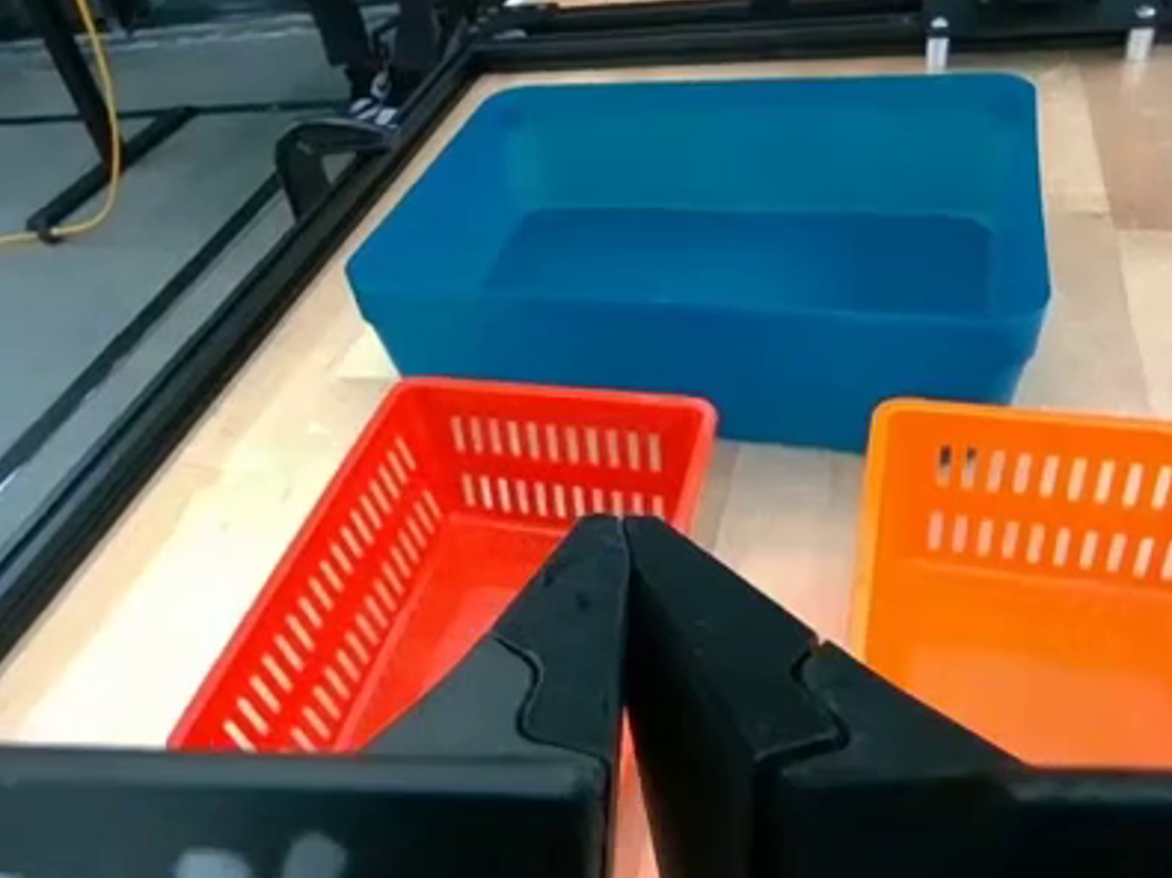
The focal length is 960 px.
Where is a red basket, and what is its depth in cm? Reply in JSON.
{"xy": [488, 461], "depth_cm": 33.7}
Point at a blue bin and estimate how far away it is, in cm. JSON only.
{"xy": [752, 247], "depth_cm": 46.3}
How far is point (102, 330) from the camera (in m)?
2.218
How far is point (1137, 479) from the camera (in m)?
0.266
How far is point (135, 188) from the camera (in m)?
2.830
